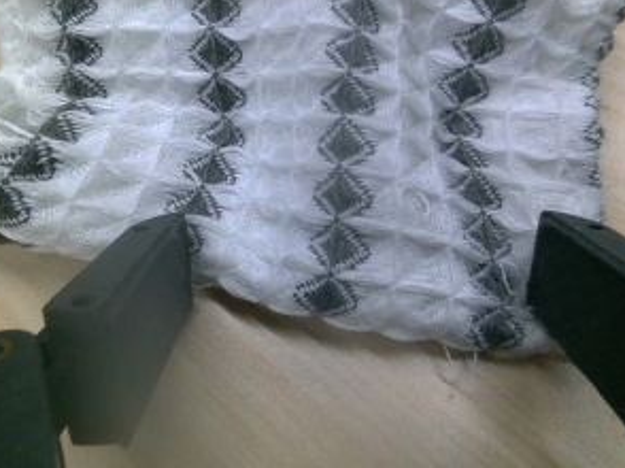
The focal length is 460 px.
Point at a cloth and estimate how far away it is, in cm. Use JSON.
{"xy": [315, 118], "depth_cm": 8.7}
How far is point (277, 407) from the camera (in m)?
0.09
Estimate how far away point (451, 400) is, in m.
0.10
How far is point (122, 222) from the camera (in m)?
0.09
